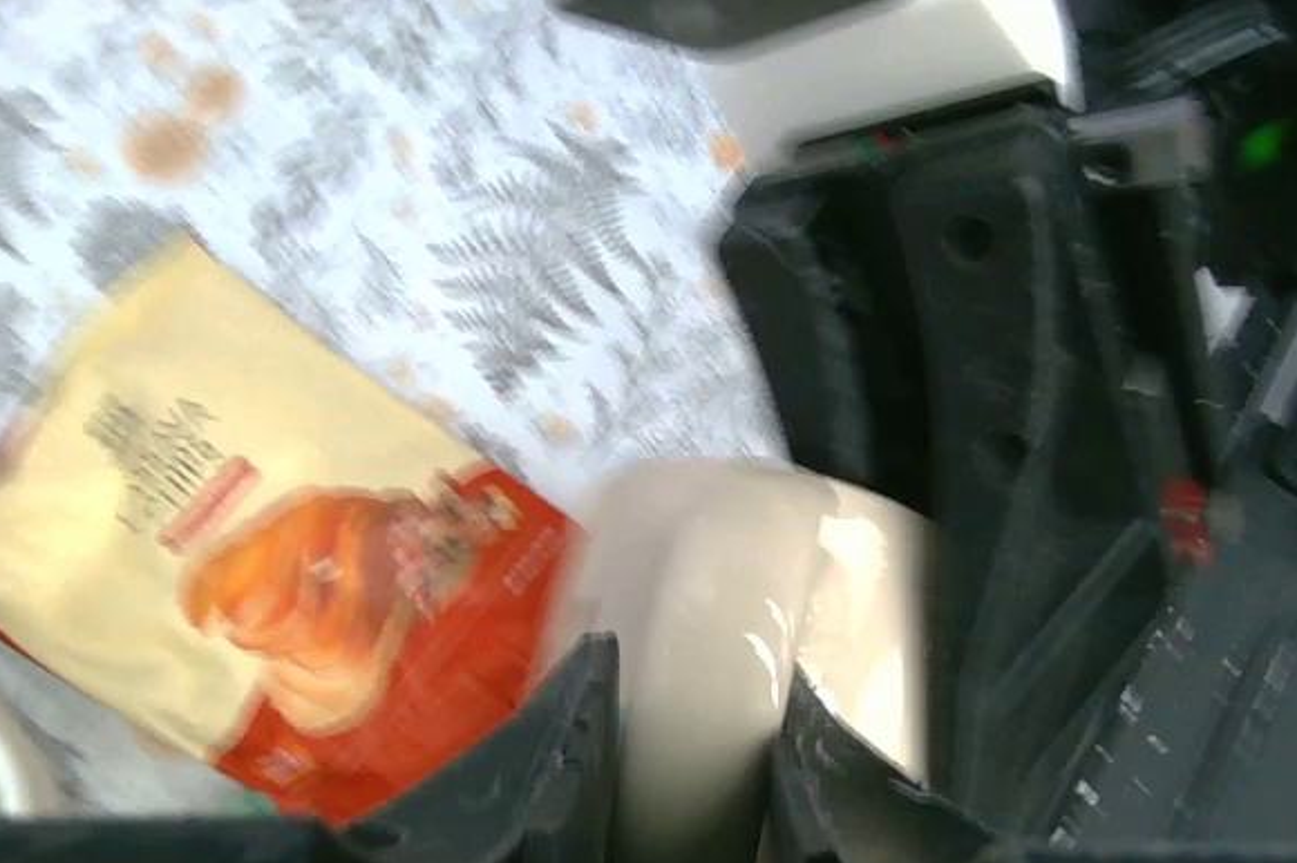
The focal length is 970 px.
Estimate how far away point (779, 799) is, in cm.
9.6
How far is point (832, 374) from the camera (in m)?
0.163
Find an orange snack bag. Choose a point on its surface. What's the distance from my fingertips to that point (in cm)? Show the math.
Where the fingertips would meet: pixel (681, 661), depth ≈ 14.9 cm
Orange snack bag: pixel (233, 539), depth ≈ 41.2 cm
Forward = object depth − fingertip depth = 41.2 − 14.9 = 26.3 cm
Right of the fingertips ≈ -19.7 cm
Down from the fingertips ≈ -1.9 cm
Straight-line distance = √(forward² + right² + down²) = √(26.3² + (-19.7)² + (-1.9)²) = 32.9 cm
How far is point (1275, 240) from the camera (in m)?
0.229
